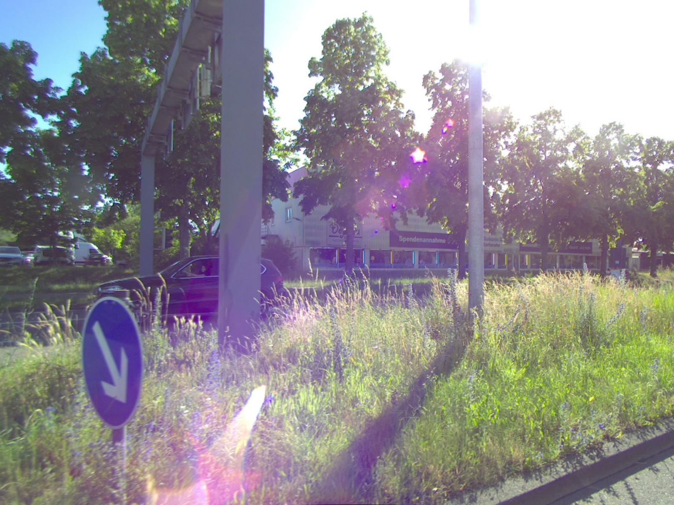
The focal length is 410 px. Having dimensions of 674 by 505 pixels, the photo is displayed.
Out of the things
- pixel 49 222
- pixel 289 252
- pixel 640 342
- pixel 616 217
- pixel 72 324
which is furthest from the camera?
pixel 616 217

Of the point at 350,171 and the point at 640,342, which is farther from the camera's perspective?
the point at 350,171

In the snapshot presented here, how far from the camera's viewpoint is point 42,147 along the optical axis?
952 inches

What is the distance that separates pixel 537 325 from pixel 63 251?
26867 millimetres

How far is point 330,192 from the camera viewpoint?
27183 millimetres

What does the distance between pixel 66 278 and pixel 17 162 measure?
6.12 m

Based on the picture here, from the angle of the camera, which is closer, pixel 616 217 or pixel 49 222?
pixel 49 222

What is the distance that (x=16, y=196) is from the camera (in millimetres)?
22694

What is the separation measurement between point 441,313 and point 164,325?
23.3 ft

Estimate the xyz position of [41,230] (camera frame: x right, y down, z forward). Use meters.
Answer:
(-17.10, -1.20, 24.85)

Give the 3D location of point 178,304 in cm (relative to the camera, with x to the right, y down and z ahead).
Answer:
(-397, 127, 1063)

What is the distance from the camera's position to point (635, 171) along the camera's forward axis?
131 ft

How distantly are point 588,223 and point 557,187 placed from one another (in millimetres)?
3738

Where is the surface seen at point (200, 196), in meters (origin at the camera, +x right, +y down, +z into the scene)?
(-7.72, -3.08, 24.03)

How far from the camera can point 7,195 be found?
22603mm

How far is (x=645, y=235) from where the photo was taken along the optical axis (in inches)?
1608

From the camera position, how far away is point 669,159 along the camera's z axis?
146 ft

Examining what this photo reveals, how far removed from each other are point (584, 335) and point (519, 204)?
32.8 meters

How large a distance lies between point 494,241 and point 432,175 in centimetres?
2474

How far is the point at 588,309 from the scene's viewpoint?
5870 mm

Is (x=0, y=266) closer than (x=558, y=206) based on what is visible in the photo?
Yes

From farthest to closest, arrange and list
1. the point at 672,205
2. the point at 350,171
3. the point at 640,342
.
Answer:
the point at 672,205, the point at 350,171, the point at 640,342

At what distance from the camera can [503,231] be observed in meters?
38.2
